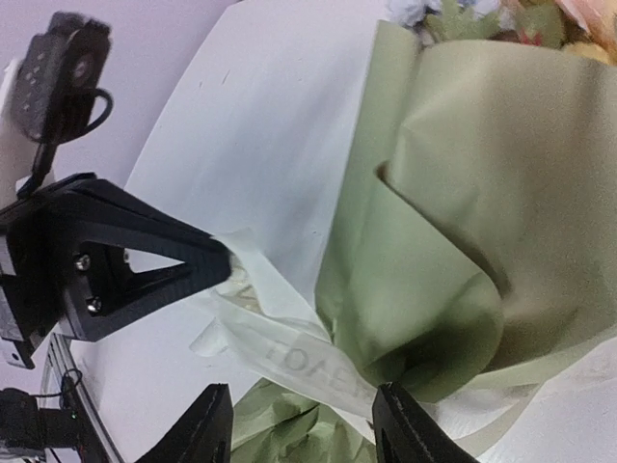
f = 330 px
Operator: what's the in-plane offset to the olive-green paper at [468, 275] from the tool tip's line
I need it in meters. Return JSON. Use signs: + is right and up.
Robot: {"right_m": 0.059, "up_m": 0.024}
